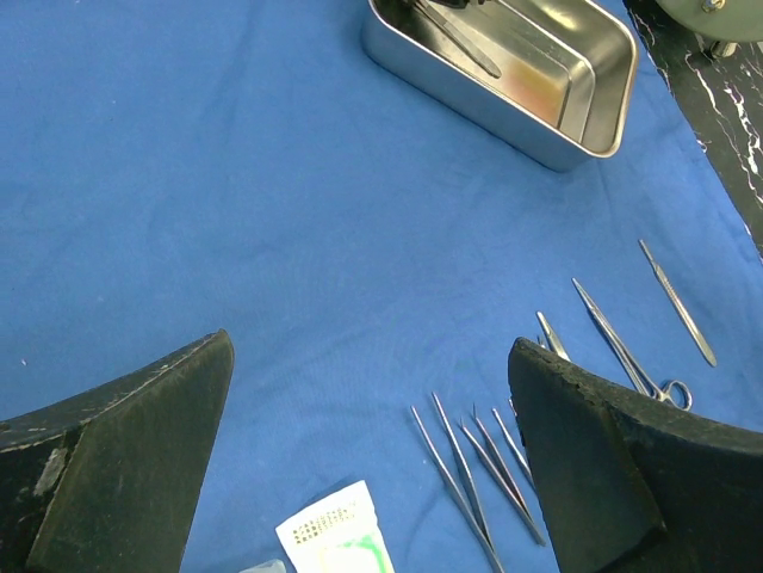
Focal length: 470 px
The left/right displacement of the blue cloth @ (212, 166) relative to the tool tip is 10.6 centimetres left.
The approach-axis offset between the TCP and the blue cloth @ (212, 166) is 18.0 centimetres.
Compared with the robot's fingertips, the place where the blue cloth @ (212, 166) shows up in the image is higher.
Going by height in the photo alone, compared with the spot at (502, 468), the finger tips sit higher.
